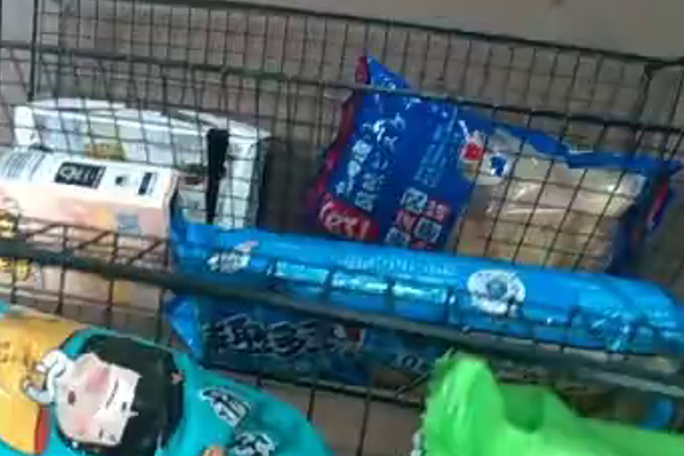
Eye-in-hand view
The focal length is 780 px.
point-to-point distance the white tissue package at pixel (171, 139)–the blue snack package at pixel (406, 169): 14 cm.
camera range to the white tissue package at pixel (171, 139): 46 cm.
